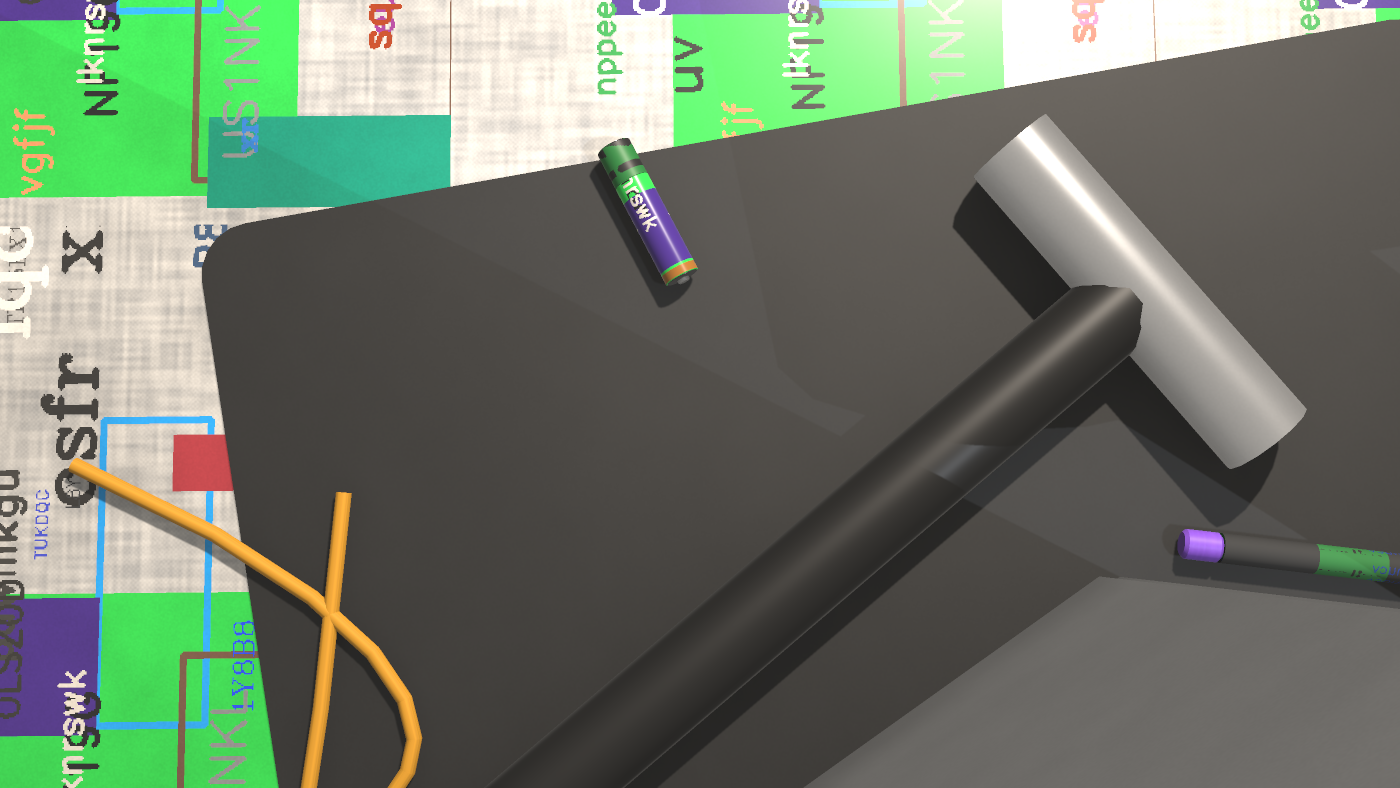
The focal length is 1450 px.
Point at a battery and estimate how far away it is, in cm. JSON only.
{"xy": [647, 211], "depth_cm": 41.9}
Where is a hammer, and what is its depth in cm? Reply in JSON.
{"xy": [943, 457], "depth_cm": 39.7}
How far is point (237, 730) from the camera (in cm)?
41.6
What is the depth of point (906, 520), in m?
0.397
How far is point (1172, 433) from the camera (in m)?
0.423
